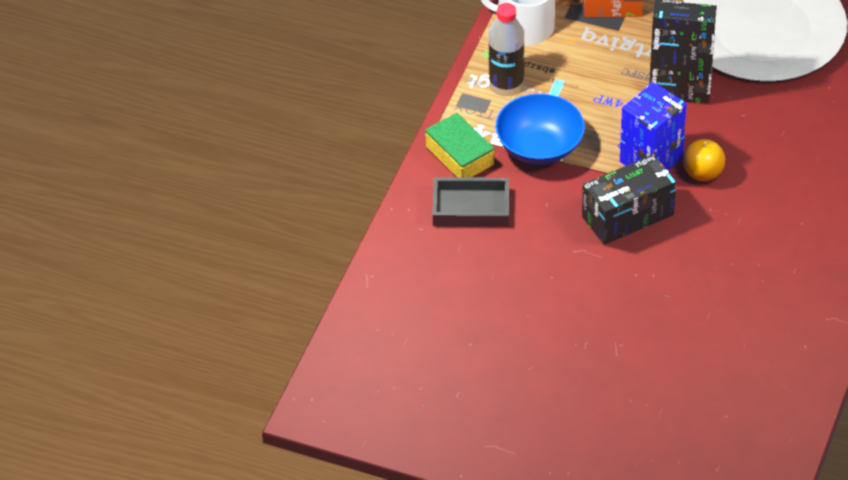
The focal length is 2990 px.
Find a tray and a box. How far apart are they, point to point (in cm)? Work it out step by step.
Tray: at (470, 201), depth ≈ 448.3 cm
Box: at (653, 127), depth ≈ 441.1 cm
Gap in the image plane ≈ 28.9 cm
Depth gap = 448.3 - 441.1 = 7.2 cm
Distance = sqrt(gap in the image plane^2 + depth gap^2) = sqrt(28.9^2 + 7.2^2) = 29.8 cm
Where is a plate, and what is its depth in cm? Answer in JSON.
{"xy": [775, 36], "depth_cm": 469.4}
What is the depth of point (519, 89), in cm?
462.6
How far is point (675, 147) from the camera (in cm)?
449.3
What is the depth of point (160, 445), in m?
5.376
